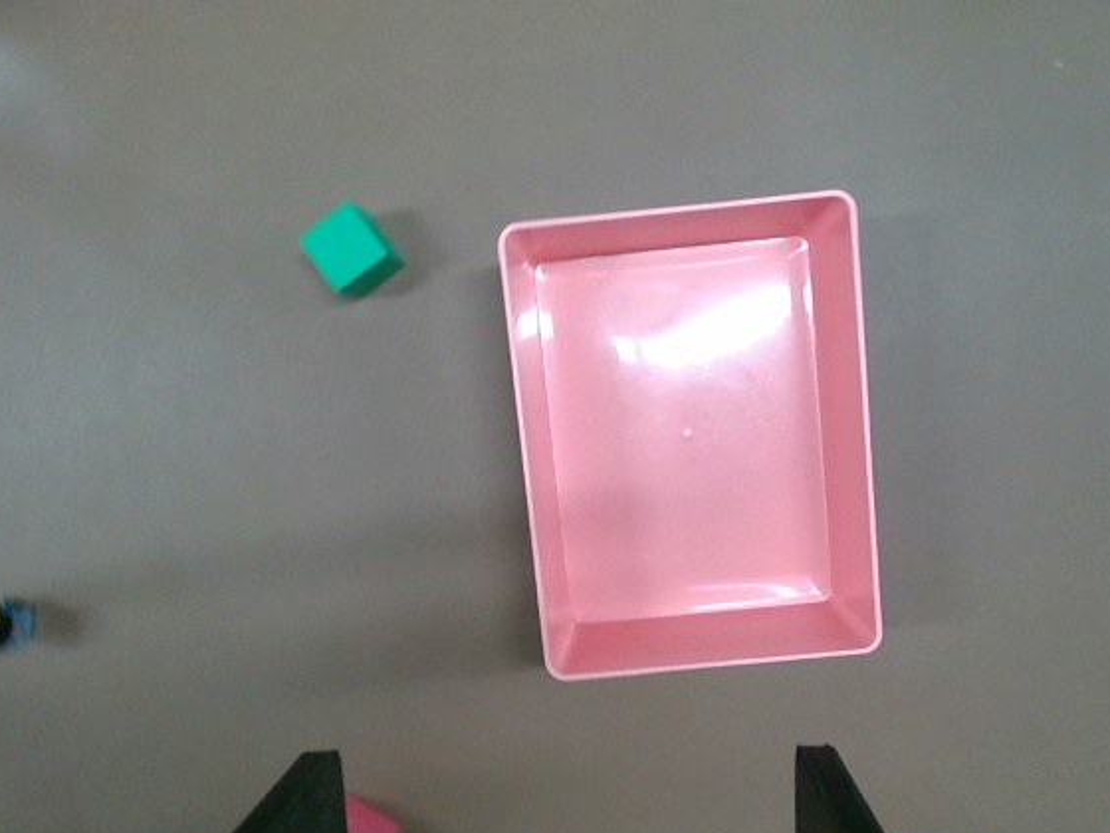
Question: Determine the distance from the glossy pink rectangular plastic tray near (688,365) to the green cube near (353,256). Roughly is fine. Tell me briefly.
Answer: Roughly 0.27 metres.

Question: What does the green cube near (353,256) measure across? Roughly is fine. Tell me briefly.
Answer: Maybe 0.05 metres.

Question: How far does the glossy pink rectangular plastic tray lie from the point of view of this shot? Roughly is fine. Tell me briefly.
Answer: Close to 0.62 metres.

